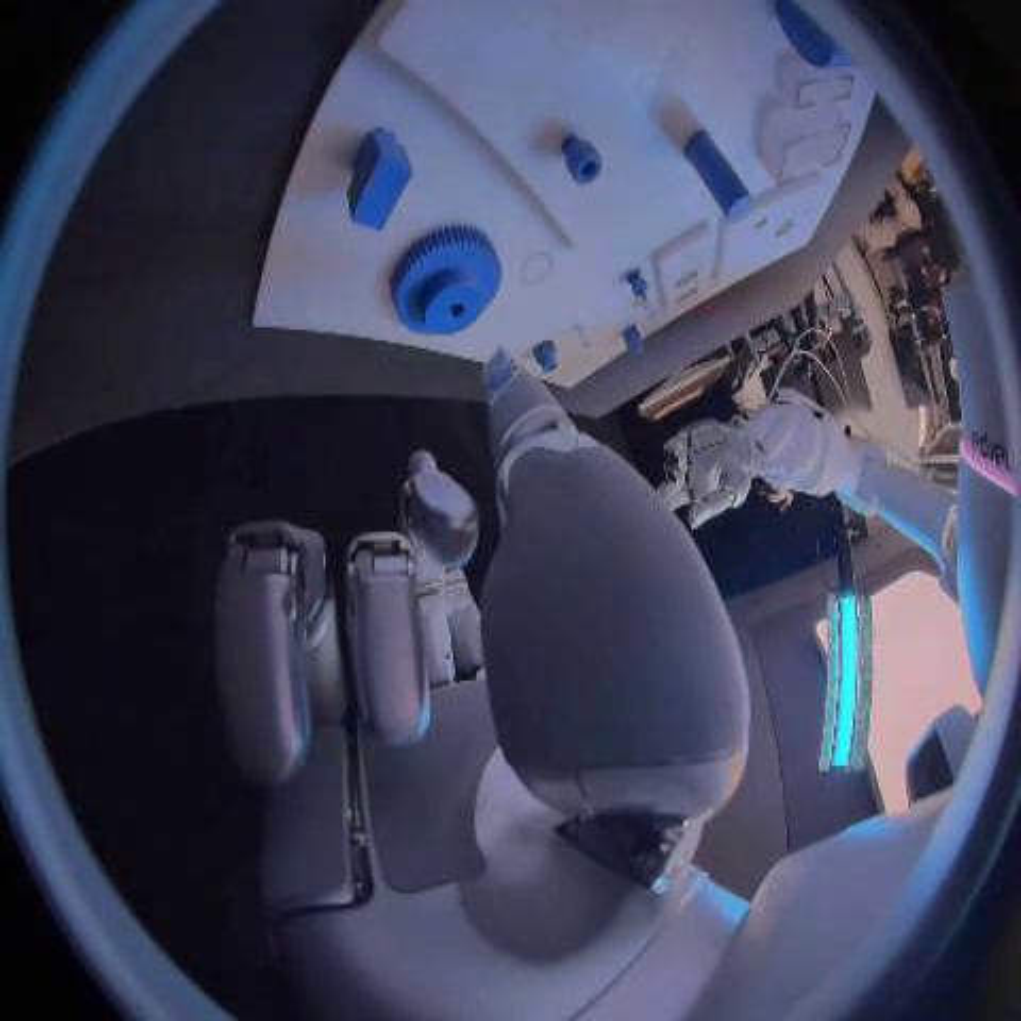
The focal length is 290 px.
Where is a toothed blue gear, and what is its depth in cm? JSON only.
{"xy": [447, 277], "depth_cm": 12.1}
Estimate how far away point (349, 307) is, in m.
0.126
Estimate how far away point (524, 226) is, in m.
0.125
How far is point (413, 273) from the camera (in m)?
0.114
